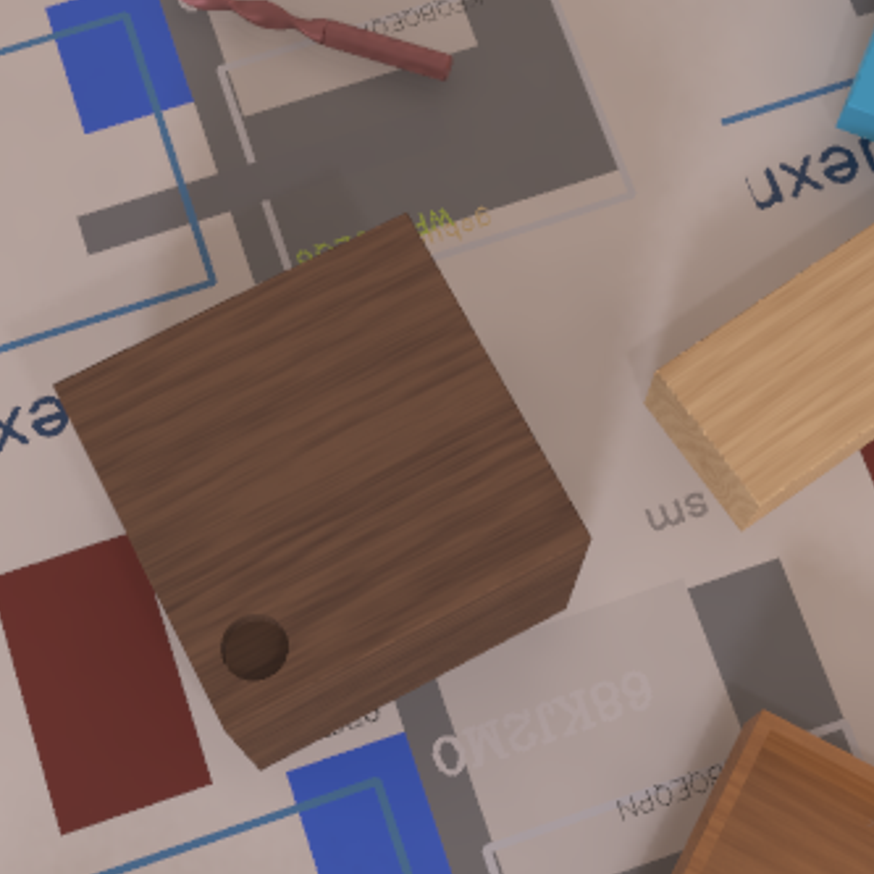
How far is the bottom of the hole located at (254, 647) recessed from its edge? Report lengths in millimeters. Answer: 8
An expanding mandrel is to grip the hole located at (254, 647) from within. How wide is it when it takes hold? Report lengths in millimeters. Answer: 14
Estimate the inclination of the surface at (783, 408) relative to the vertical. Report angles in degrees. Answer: 90
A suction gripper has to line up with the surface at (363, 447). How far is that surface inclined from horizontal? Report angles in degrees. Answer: 0
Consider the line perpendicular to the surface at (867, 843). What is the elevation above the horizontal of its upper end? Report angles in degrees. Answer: 90
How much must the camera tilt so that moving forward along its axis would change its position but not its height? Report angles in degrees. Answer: 74
